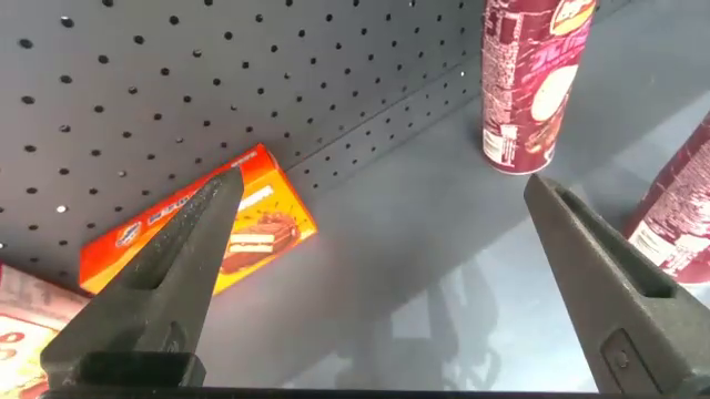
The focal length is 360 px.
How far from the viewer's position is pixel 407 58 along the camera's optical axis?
1.106 feet

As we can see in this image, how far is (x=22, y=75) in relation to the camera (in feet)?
0.675

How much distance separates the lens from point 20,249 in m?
0.269

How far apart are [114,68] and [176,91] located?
39 mm

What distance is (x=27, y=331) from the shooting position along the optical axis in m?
0.260

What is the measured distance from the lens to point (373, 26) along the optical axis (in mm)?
299

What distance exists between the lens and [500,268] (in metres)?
0.304

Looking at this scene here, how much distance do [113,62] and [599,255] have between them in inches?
10.64

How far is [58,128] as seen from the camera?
231 millimetres

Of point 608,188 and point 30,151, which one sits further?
point 608,188

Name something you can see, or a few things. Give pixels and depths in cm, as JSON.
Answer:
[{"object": "back orange box", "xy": [262, 228], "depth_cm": 32.6}, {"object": "back chip can", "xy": [533, 89], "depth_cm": 27.0}]

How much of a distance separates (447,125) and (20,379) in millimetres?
447

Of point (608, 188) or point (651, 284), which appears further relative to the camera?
point (608, 188)

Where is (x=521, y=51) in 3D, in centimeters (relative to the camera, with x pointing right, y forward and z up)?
(11.2, 24.2, 10.2)

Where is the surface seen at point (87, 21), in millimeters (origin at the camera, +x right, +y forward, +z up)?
(-153, 204, 103)

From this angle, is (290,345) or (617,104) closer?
(290,345)

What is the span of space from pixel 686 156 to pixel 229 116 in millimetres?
301

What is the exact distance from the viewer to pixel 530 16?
22.1cm
